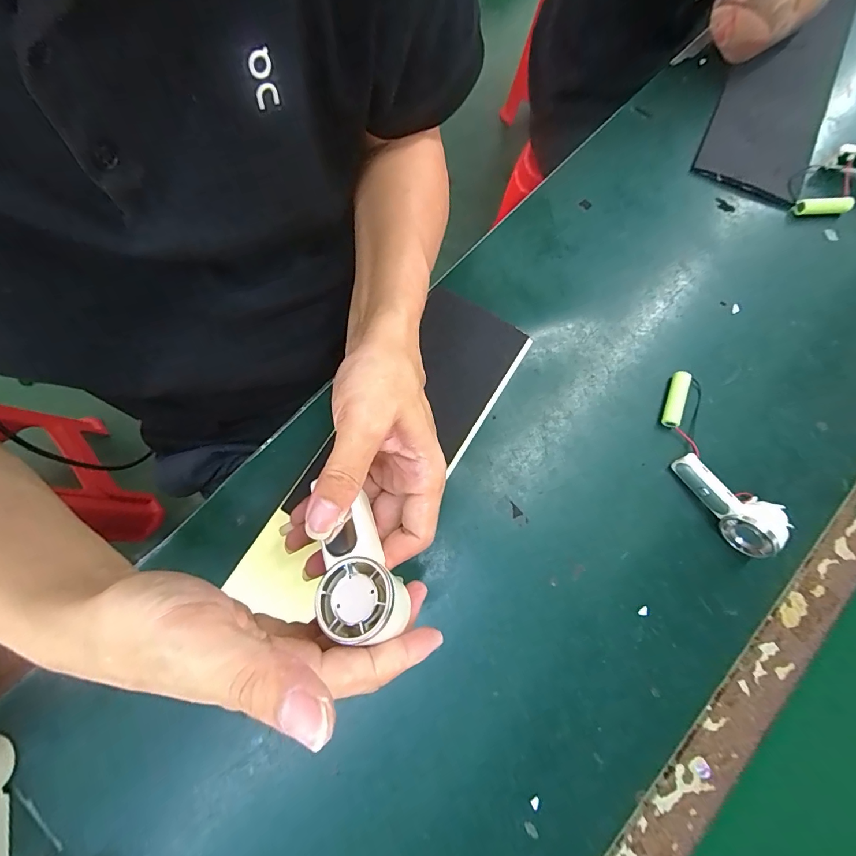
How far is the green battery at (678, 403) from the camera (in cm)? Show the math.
Edges: (683, 371), (668, 428)
Actual span ≈ 5.4 cm
Span in the image = sqrt((683 - 668)^2 + (428 - 371)^2) = 59 px
Focal length ≈ 410 px
Distance from the camera = focal length * actual span / span in the image = 410 * 5.4 / 59 = 37.5 cm
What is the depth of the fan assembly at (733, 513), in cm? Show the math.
Edges: (670, 466), (790, 536)
Actual span ≈ 11.4 cm
Span in the image = sqrt((790 - 670)^2 + (536 - 466)^2) = 139 px
Distance from the camera = focal length * actual span / span in the image = 410 * 11.4 / 139 = 33.6 cm
